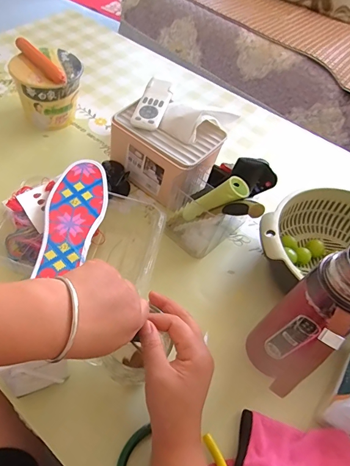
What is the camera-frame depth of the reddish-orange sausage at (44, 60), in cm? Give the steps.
Edge pixels: (16, 38), (64, 83)
Physical size parallel to the image plane: about 12.1 cm
Size in pixels = sqrt((64 - 16)^2 + (83 - 38)^2) = 66 px
Focal length: about 360 px
Depth = focal length * physical size / size in pixels = 360 * 12.1 / 66 = 66.0 cm
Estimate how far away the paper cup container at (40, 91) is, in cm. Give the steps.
Edge pixels: (45, 47), (45, 130)
Physical size parallel to the image plane: about 16.2 cm
Size in pixels = 130 - 47 = 83 px
Depth = focal length * physical size / size in pixels = 360 * 16.2 / 83 = 70.3 cm
